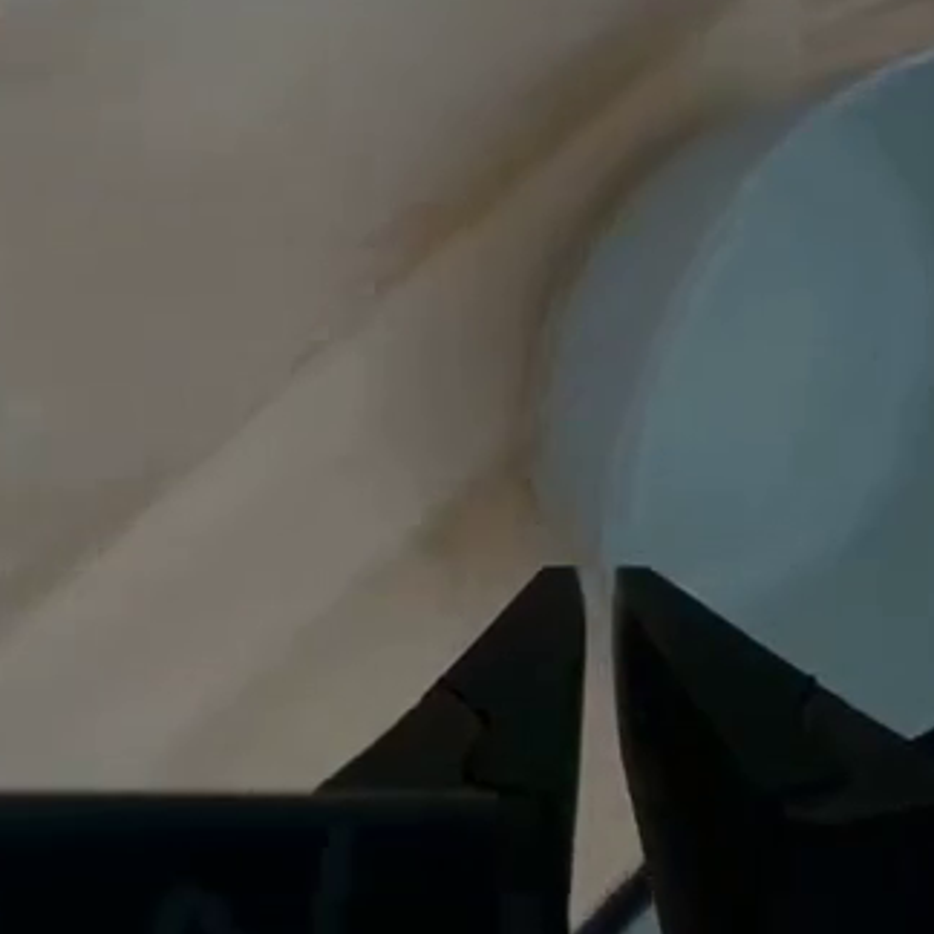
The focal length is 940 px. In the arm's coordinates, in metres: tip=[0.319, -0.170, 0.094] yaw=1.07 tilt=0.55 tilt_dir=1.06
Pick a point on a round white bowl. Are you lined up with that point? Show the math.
Round white bowl: pixel (854, 324)
Going straight down, the gripper lands at: (311, 403)
Gap right in the image: about 0.149 m
Gap up in the image: about 0.001 m
Image right, in the arm's axes = (cos(yaw), sin(yaw)) = (cos(1.07), sin(1.07)) = (0.480, 0.877)
Image up, in the arm's axes = (-sin(yaw), cos(yaw)) = (-0.877, 0.480)
Move = gap right * image right + gap up * image up = 0.149 * (0.480, 0.877) + 0.001 * (-0.877, 0.480) = (0.071, 0.131) m
Target = tip + move = (0.319, -0.170) + (0.071, 0.131) = (0.390, -0.039) m
Length of the move = sqrt(0.071^2 + 0.131^2) = 0.149 m
Lined up (within 0.02 m)? 0.149 >= 0.02, so no
